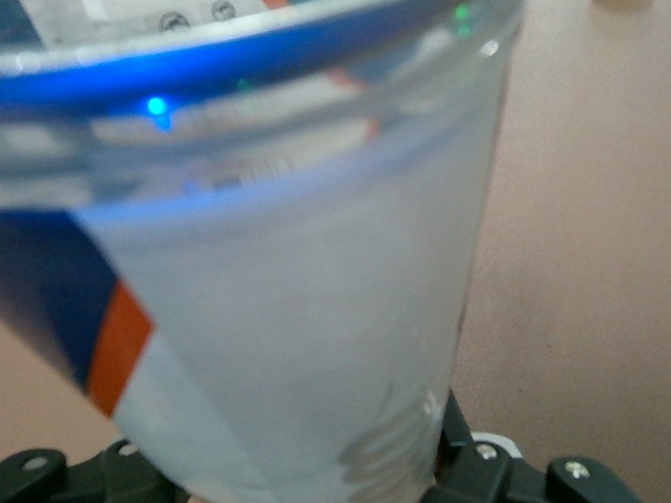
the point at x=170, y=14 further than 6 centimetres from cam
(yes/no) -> yes
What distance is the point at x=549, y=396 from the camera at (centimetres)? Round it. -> 23 centimetres
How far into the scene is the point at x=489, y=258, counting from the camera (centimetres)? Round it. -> 29 centimetres
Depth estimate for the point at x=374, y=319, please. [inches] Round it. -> 3 inches
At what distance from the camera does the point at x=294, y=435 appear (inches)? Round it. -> 3 inches
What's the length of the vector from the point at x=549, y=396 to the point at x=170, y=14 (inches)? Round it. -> 9 inches
